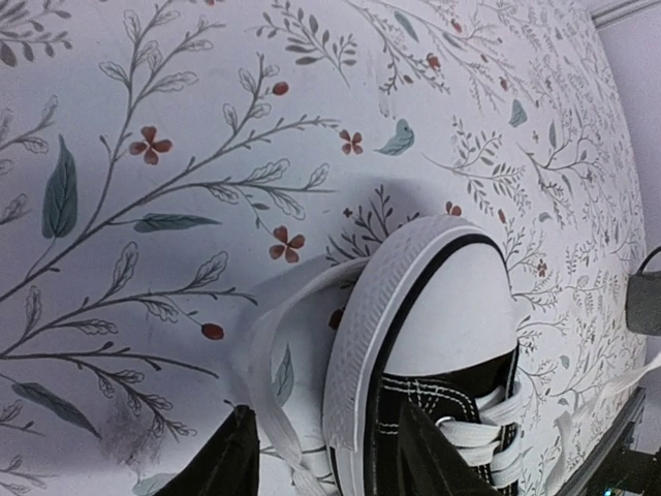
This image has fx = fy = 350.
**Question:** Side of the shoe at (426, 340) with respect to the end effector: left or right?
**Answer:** right

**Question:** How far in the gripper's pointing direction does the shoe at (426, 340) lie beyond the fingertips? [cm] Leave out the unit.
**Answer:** 2.6

